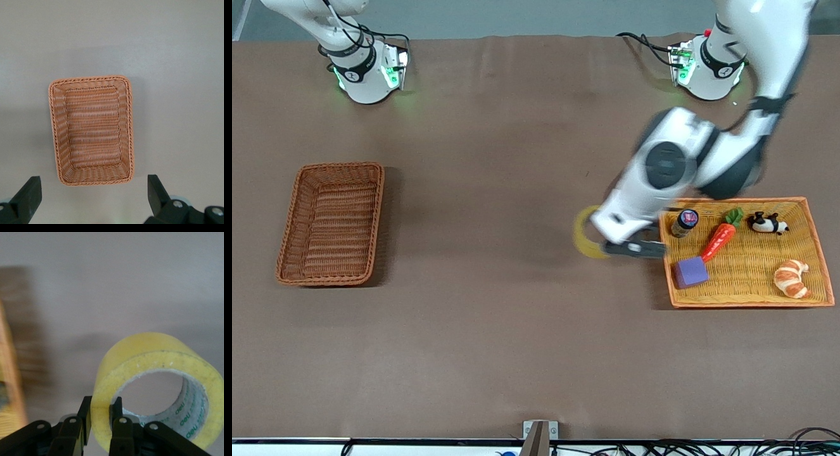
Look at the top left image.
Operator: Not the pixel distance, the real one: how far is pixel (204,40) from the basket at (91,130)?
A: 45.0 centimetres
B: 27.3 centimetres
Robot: A
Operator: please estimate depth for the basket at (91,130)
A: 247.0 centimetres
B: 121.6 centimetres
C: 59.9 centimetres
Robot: C
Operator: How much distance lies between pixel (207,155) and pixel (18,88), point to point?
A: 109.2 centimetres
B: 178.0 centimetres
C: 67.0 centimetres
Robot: C
